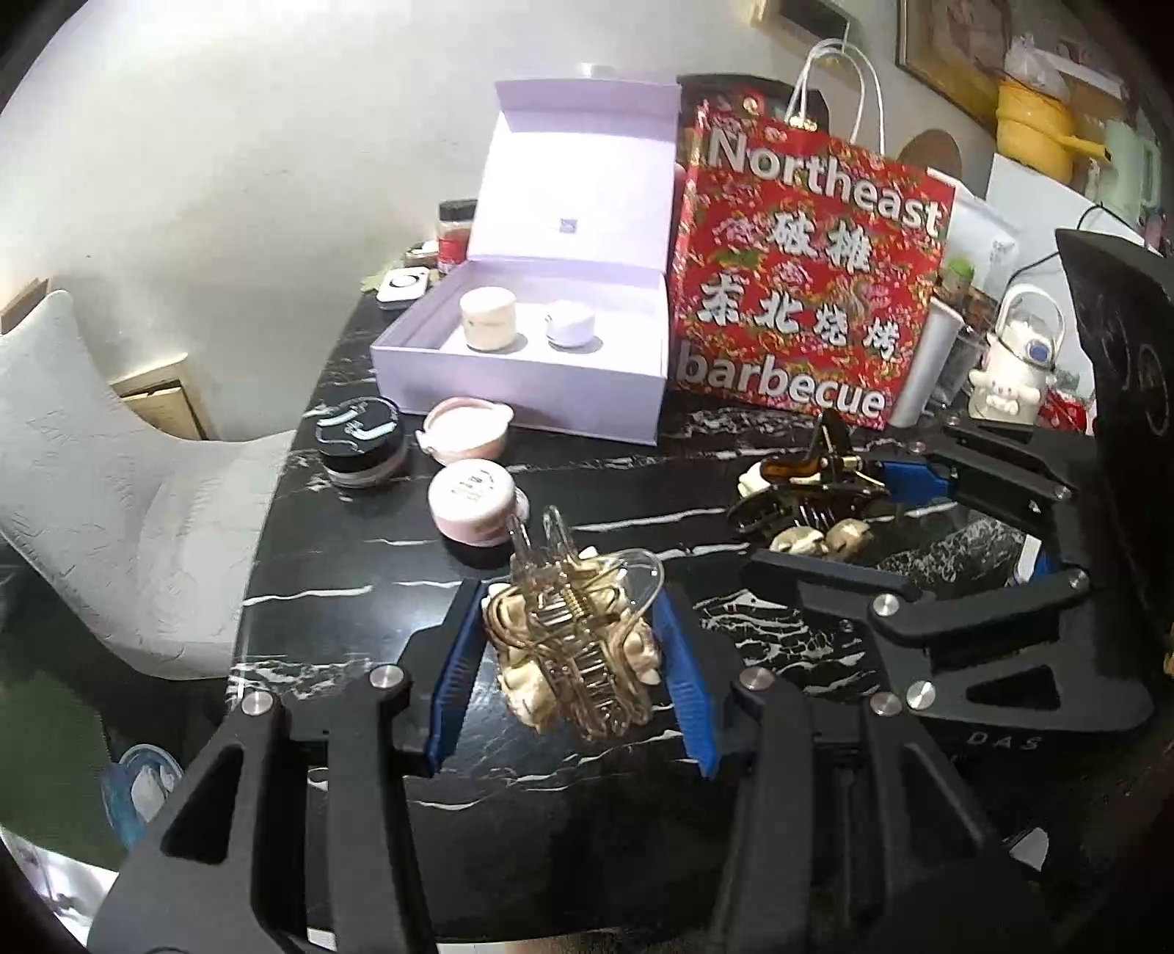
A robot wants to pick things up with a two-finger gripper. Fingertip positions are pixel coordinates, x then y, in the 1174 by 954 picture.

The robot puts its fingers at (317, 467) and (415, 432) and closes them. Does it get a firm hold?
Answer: Yes

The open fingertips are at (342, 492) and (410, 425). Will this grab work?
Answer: Yes

